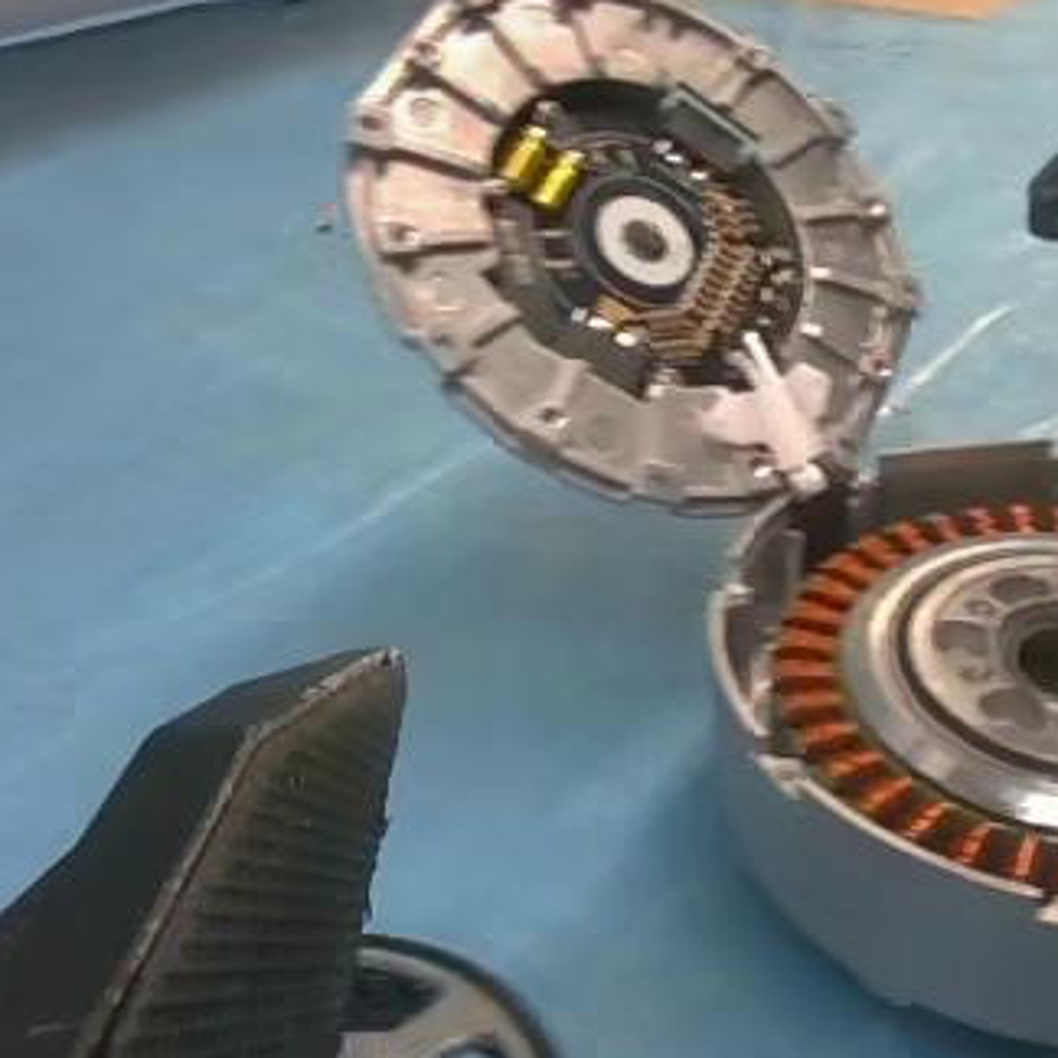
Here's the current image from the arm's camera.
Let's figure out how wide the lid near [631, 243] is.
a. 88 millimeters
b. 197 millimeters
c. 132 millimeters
a
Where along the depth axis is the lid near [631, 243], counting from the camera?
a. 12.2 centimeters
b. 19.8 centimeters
b
